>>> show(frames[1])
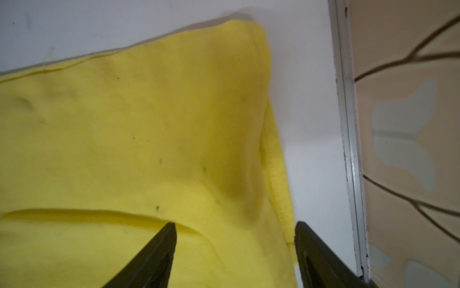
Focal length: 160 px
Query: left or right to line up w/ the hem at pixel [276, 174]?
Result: right
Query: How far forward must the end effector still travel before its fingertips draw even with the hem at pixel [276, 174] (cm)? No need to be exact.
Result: 6cm
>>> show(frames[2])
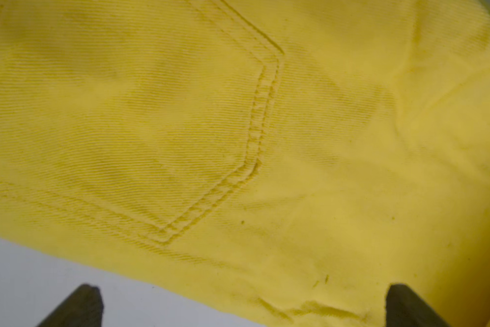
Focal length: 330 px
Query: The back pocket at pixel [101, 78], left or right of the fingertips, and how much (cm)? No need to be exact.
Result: 6cm to the left
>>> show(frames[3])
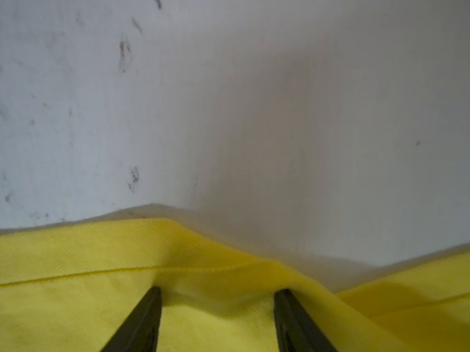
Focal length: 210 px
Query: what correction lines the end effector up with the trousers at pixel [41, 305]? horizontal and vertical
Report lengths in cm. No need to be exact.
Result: 8cm to the left, 1cm down
